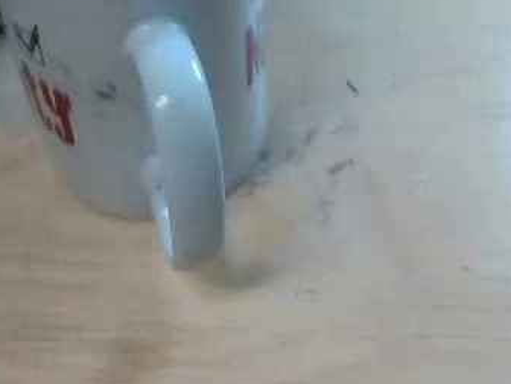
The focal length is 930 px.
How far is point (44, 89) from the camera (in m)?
0.28
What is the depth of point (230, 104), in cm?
28.7
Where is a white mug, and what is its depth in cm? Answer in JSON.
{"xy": [130, 0], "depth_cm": 23.6}
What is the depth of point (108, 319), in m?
0.30
